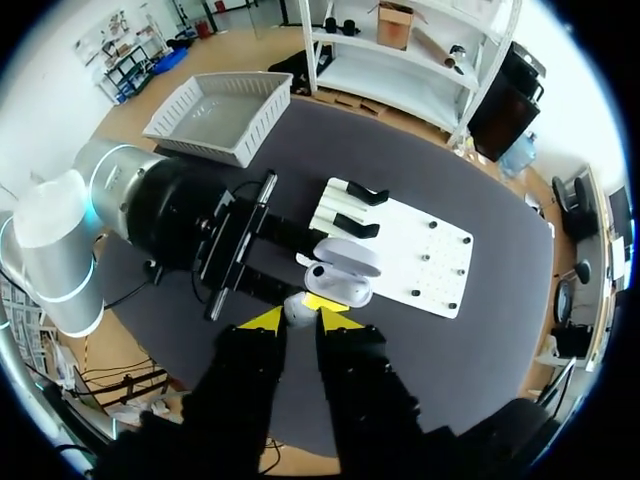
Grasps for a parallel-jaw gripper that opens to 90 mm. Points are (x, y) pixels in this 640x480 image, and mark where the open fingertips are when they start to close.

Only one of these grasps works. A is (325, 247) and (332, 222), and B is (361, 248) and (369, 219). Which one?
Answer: B

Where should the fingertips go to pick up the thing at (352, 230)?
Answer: [[349, 242], [358, 218]]

